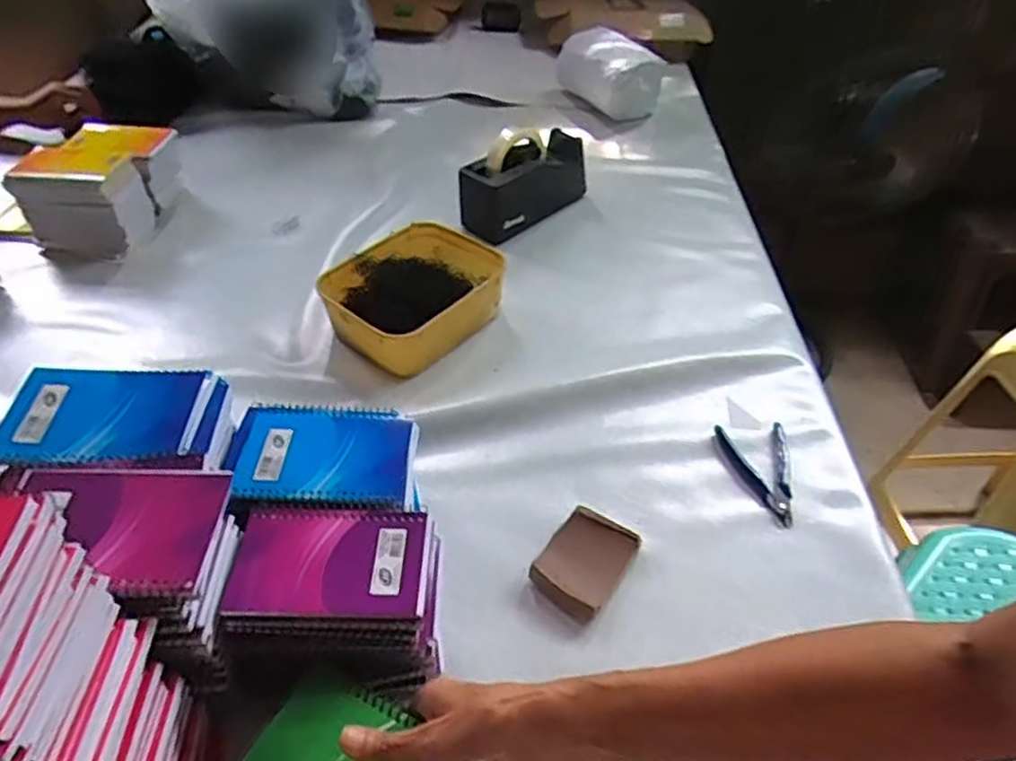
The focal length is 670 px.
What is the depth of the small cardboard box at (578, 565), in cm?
57.1
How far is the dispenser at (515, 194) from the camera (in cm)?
96.9
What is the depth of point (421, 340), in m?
0.771
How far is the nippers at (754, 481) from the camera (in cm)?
64.6
